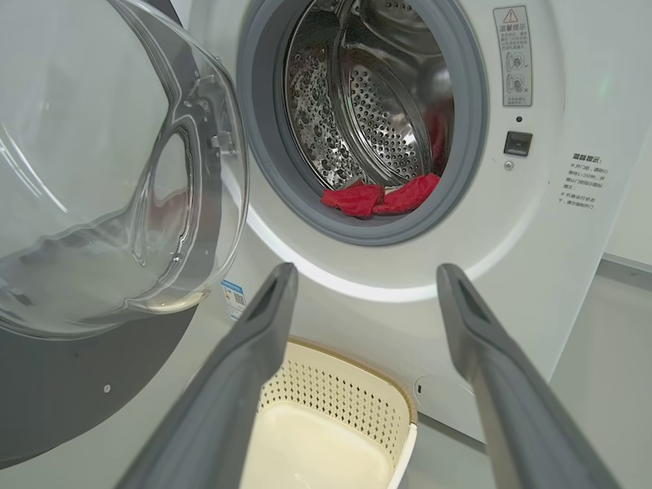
- How far does the camera sit from the basket near (x=396, y=416)?
- 46.1 centimetres
- does the machine near (x=540, y=270) sit further than 20 centimetres away from the lens
(yes/no)
- yes
- Compute the norm of the vector from the basket near (x=396, y=416) to the machine near (x=540, y=270).
- 26.9 centimetres
- Who's farther from the camera here, pixel (x=105, y=369) or pixel (x=301, y=172)?
- pixel (x=301, y=172)
- distance from camera to pixel (x=385, y=140)?
- 71.4 centimetres
- i need the depth for pixel (x=455, y=446)
- 51.1 centimetres
- Camera distance of pixel (x=579, y=122)?
- 25.5 centimetres
